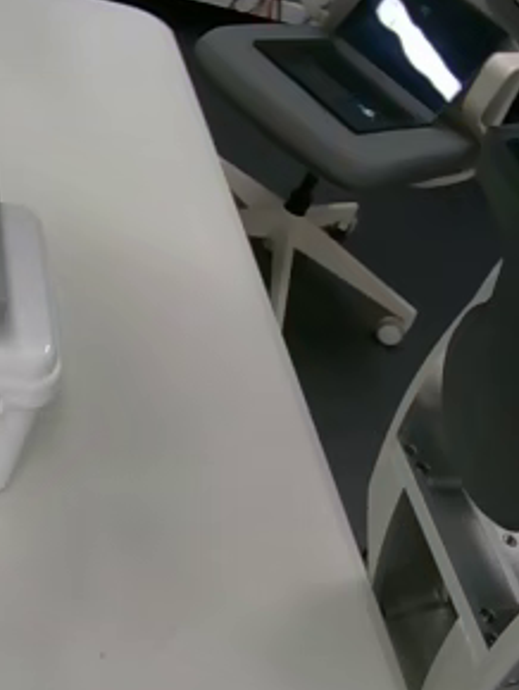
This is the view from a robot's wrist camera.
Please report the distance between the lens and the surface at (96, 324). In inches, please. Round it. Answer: 27 inches
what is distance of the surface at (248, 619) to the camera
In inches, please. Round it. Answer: 21 inches
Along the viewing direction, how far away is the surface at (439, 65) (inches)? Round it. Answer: 76 inches
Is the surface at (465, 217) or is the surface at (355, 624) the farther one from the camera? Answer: the surface at (465, 217)
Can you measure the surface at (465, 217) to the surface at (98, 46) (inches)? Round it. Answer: 72 inches
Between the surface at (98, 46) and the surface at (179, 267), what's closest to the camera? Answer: the surface at (179, 267)
